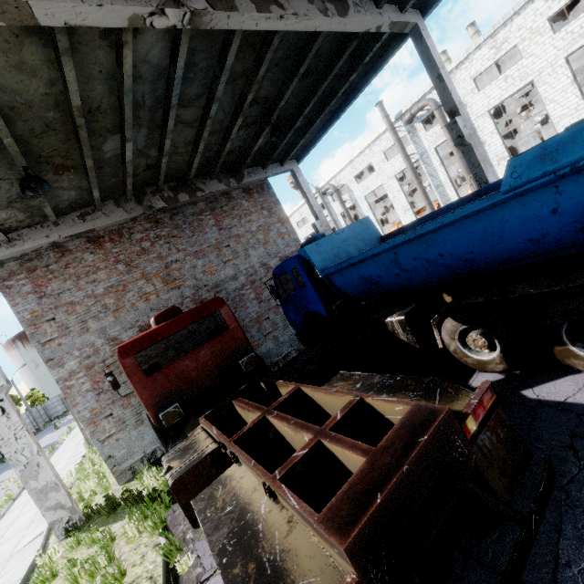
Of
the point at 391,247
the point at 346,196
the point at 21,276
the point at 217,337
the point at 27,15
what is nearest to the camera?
the point at 27,15

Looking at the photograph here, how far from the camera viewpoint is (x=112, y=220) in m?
9.76

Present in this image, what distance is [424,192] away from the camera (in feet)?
88.0

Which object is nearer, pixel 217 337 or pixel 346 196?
pixel 217 337

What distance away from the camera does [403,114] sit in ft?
86.3

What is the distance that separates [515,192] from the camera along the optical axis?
382cm

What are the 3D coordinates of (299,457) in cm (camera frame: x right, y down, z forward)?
(8, 166, 293)

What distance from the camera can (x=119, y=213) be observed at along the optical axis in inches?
390

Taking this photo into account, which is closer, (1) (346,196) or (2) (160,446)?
(2) (160,446)

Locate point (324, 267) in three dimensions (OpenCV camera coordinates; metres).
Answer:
(0.87, -0.65, 7.80)

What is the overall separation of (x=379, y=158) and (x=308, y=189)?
65.3 feet

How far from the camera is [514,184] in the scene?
3777 millimetres

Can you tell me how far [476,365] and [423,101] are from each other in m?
25.7

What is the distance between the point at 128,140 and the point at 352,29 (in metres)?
5.98

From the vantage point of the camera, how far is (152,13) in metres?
4.26

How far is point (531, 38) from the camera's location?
18.6 m

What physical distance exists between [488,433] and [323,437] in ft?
5.14

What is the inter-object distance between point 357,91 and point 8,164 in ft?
33.7

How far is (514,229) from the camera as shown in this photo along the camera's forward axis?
13.7ft

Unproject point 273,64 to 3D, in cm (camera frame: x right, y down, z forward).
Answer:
(-49, -595, 763)

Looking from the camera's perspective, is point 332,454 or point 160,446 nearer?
point 332,454

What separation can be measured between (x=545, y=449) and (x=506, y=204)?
315 cm

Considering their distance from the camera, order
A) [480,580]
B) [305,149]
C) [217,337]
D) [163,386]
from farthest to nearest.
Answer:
1. [305,149]
2. [217,337]
3. [163,386]
4. [480,580]
